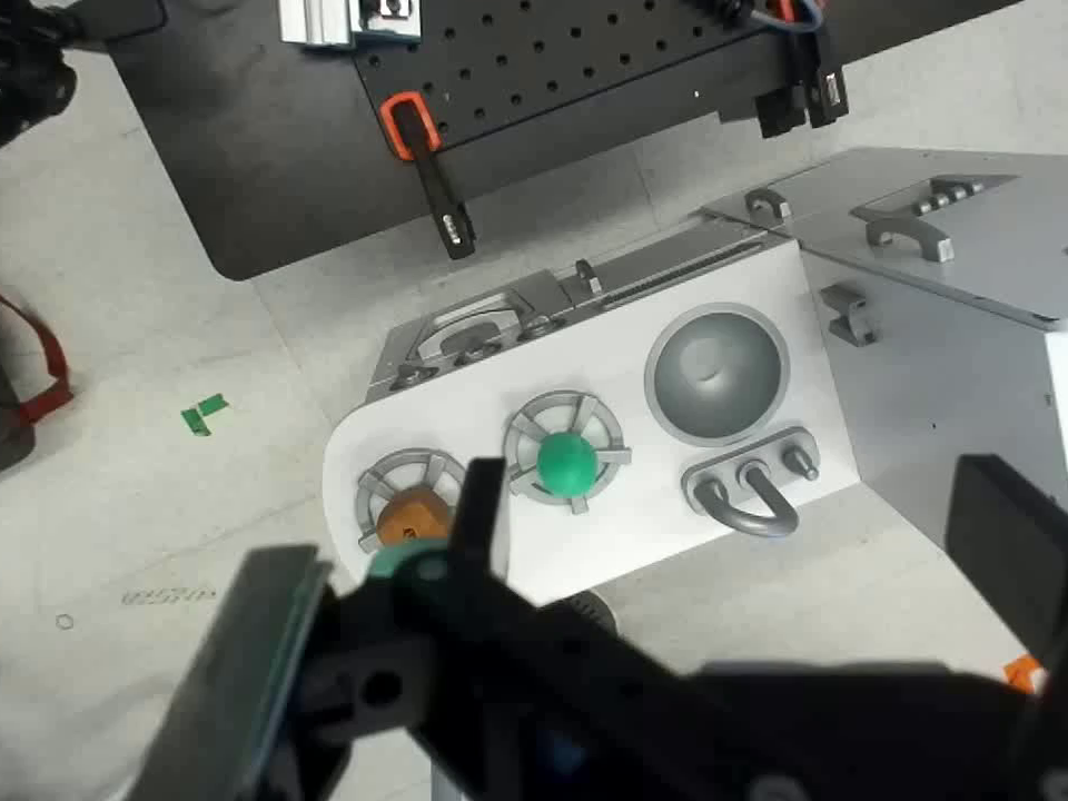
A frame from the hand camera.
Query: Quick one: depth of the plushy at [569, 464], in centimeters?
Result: The depth is 85.7 cm.
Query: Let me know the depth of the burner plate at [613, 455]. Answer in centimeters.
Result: Depth: 89.5 cm.
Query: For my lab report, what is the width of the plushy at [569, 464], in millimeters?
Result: I'd put it at 67 mm.
